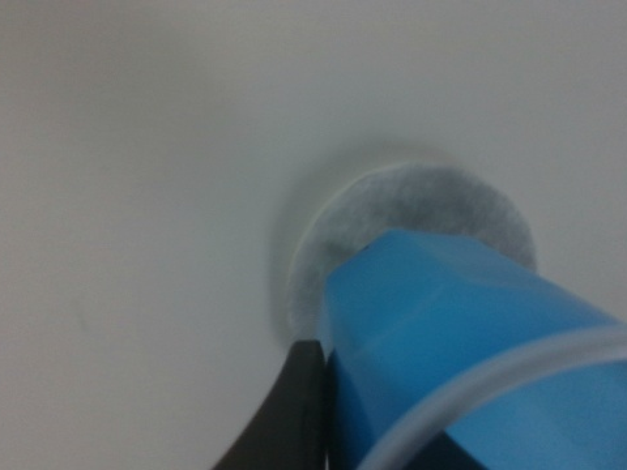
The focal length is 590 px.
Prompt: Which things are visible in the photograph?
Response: A blue cup, a round grey disc, dark gripper parts and a pale surface

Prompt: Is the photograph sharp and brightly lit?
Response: No, it is rather dim and blurry.

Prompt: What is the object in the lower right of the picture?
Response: A blue cup with a pale rim

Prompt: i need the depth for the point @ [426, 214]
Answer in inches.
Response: ~8.6 inches.

